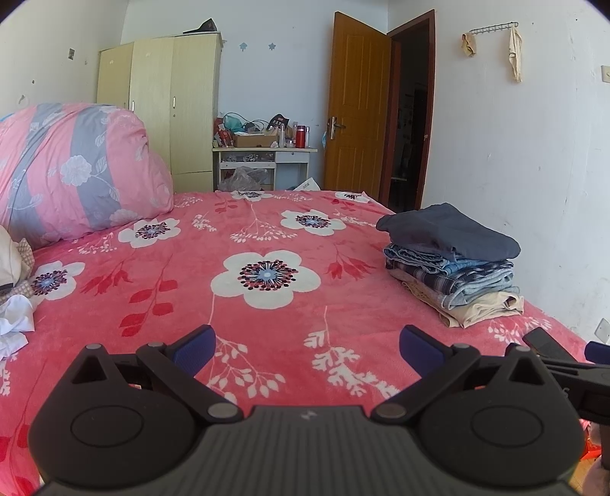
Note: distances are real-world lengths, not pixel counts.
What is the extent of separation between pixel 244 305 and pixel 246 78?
2.434 meters

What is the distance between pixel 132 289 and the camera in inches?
20.94

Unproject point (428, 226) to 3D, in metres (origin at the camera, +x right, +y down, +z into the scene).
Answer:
(0.221, -0.060, 0.468)

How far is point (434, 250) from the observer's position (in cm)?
48.2

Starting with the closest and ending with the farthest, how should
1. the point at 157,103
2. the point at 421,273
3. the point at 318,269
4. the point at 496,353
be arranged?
the point at 496,353
the point at 421,273
the point at 318,269
the point at 157,103

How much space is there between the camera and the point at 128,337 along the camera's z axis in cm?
40.1

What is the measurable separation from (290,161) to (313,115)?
0.606 m

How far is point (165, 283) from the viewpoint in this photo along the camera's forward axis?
1.876 ft

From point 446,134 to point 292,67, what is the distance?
1.530 meters

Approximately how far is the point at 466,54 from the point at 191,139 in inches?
83.72

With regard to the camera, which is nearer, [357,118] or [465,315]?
[465,315]

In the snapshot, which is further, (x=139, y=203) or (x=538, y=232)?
(x=538, y=232)

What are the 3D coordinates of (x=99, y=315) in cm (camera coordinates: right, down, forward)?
(-39.8, 10.8, 43.3)

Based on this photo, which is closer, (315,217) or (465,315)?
(465,315)

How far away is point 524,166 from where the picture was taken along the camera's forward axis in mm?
1088

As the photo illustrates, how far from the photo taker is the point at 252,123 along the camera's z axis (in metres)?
2.319

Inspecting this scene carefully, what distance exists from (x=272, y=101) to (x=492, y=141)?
1.906 meters

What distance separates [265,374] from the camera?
0.364m

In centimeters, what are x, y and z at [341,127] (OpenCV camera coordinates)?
(31.1, -114.4, 224.5)

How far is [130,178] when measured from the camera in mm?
800

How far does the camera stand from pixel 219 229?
0.872 meters

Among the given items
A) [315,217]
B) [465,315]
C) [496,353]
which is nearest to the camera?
[496,353]

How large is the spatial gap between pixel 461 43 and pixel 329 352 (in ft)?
6.923
